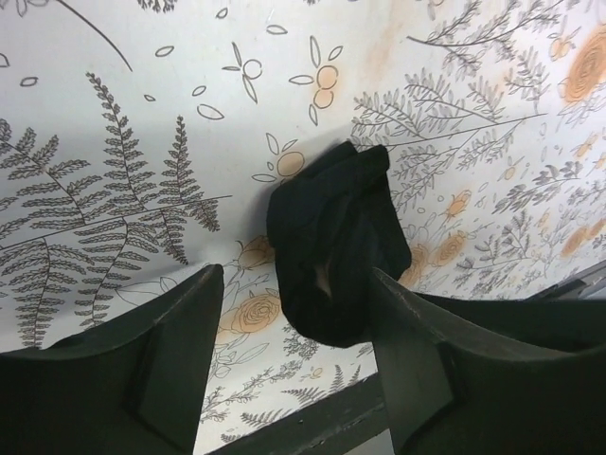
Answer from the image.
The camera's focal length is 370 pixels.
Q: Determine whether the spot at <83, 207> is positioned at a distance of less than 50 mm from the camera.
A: no
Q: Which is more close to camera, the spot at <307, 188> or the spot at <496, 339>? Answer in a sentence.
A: Between the spot at <307, 188> and the spot at <496, 339>, the one that comes first in depth is the spot at <496, 339>.
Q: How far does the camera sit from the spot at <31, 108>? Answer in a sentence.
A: The camera sees the spot at <31, 108> at a depth of 102 mm.
